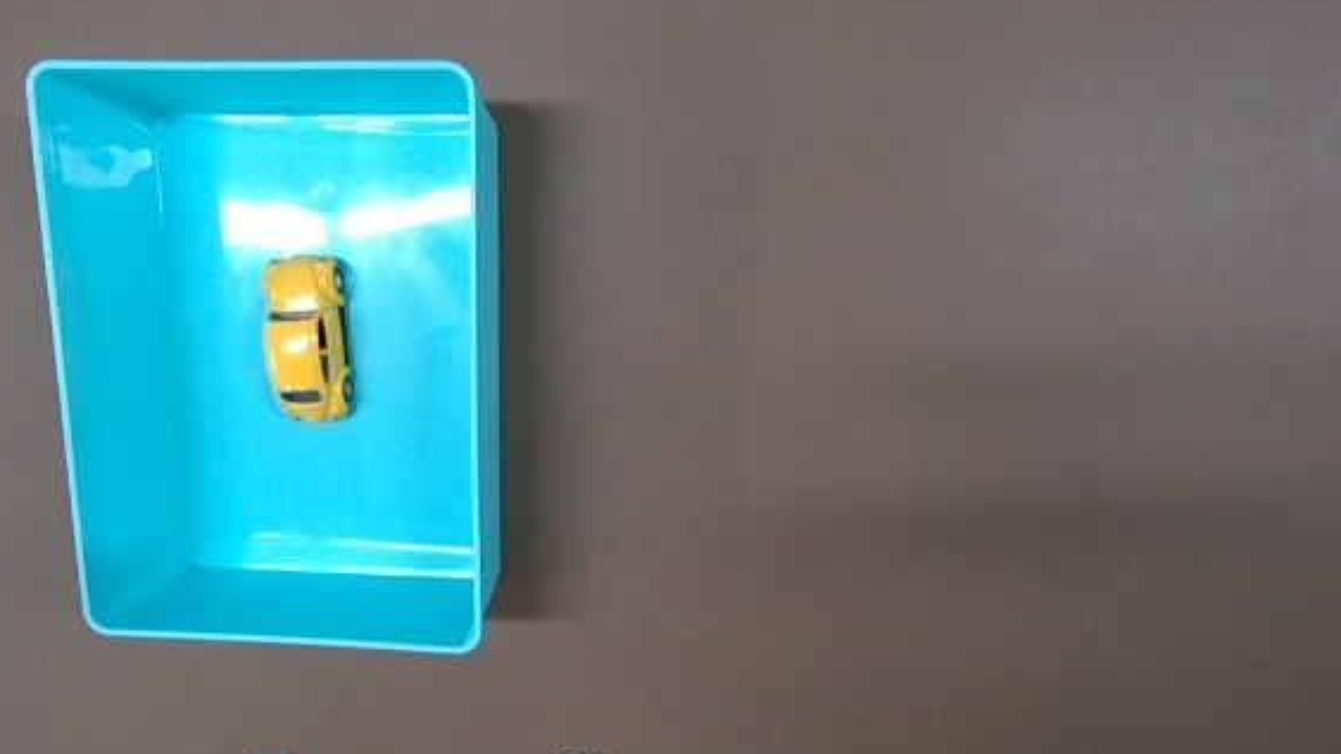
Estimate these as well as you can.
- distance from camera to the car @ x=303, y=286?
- roughly 57.1 cm
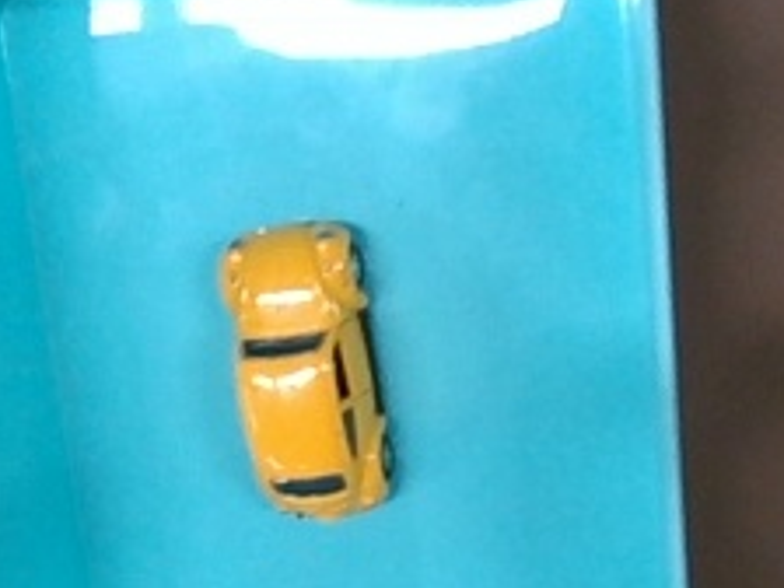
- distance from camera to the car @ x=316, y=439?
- roughly 45.9 cm
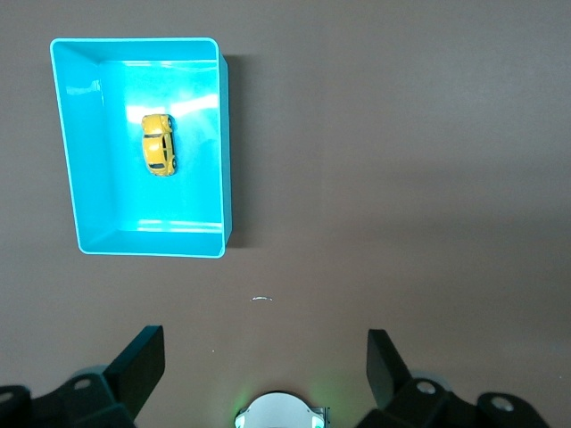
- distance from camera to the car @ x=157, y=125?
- roughly 57.8 cm
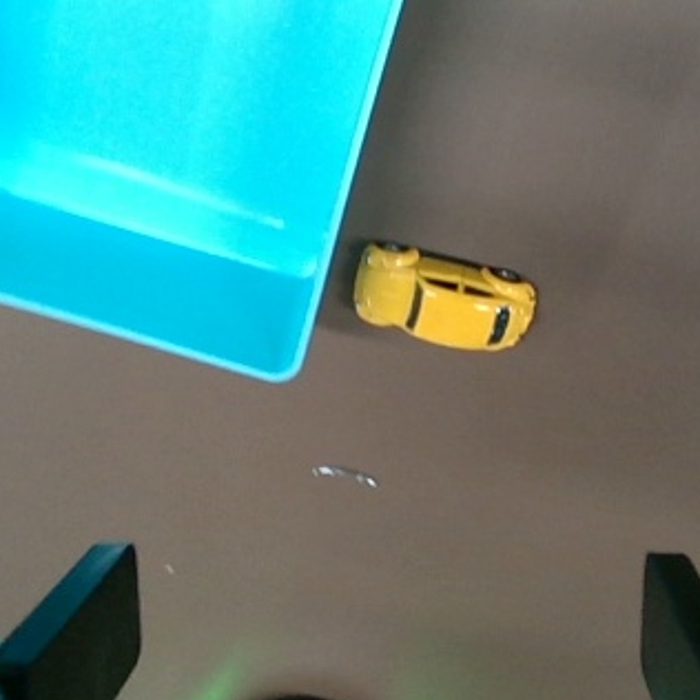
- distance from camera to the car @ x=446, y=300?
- roughly 48.2 cm
